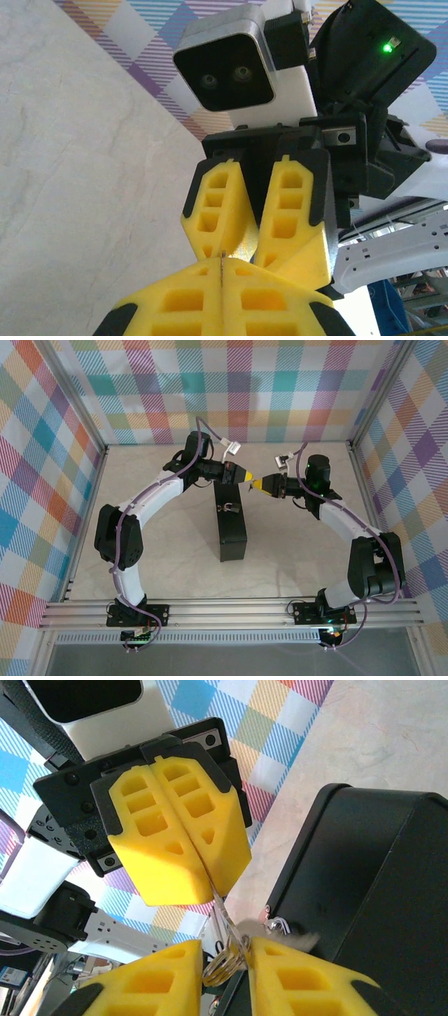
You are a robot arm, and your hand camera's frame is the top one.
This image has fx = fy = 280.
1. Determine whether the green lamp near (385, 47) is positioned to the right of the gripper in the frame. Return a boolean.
true
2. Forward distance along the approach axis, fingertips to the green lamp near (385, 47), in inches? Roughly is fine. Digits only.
5
